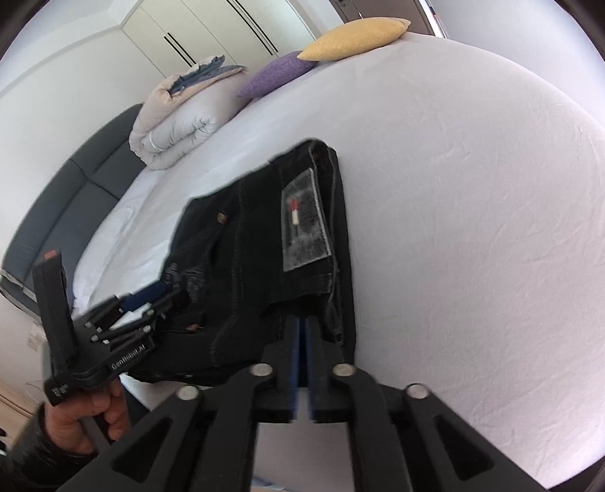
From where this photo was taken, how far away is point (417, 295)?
I'd estimate 12.0 centimeters.
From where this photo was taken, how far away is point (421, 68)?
I'd estimate 31.2 centimeters.
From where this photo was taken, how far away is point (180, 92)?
I'd estimate 91.6 centimeters.
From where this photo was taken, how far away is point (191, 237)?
I'd estimate 25.1 centimeters.
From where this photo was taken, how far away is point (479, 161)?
I'd estimate 14.7 centimeters.
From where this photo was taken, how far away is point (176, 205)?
I'd estimate 54.1 centimeters.
